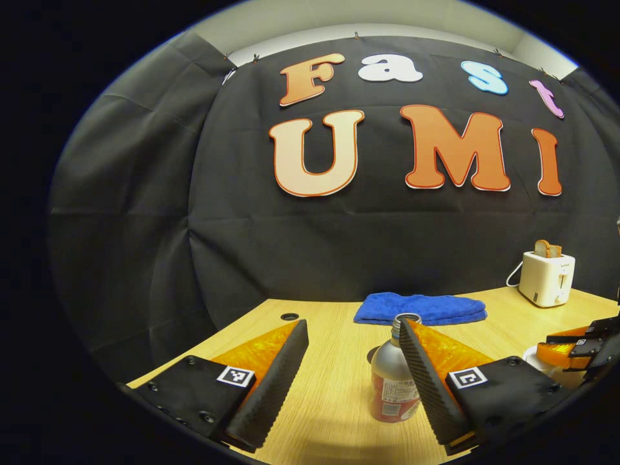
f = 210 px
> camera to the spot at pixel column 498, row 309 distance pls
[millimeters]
313
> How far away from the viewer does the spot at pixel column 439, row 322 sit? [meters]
0.333
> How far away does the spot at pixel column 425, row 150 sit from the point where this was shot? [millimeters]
422
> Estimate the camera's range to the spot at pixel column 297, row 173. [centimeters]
53.2
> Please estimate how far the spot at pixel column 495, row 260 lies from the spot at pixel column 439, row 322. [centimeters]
30.4
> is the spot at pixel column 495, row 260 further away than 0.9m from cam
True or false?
false
